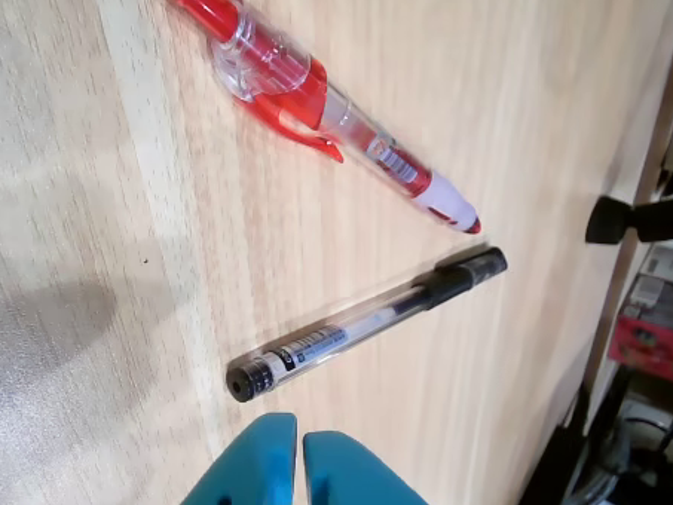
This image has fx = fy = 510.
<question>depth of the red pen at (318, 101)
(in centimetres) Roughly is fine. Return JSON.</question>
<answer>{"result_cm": 14}</answer>
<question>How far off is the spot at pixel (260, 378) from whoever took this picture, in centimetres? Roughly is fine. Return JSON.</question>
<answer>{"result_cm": 15}</answer>
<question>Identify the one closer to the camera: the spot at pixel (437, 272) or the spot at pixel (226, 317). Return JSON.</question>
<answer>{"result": "spot at pixel (226, 317)"}</answer>
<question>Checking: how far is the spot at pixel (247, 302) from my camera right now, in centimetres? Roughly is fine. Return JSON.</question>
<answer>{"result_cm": 15}</answer>
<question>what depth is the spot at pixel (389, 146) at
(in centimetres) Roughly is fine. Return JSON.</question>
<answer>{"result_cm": 17}</answer>
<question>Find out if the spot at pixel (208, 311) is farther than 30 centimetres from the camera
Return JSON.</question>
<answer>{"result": false}</answer>
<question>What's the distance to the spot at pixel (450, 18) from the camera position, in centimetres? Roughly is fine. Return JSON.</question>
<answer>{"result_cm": 19}</answer>
